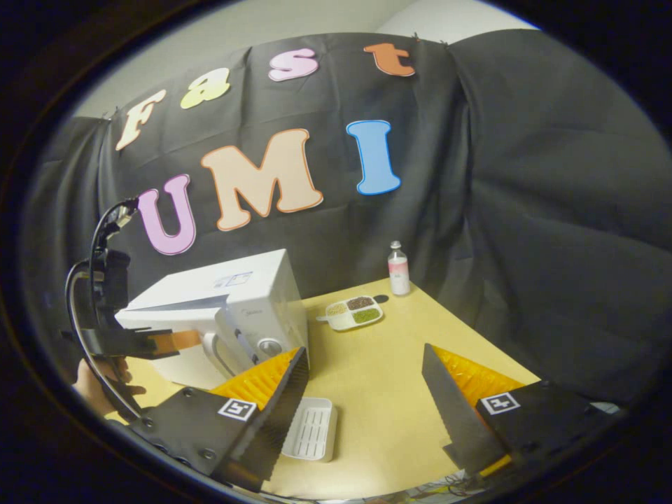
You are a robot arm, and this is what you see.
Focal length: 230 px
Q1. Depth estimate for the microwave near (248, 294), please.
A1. Roughly 34.5 centimetres.

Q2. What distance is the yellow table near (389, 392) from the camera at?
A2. Roughly 33.4 centimetres.

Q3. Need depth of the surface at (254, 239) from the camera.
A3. Roughly 71.4 centimetres.

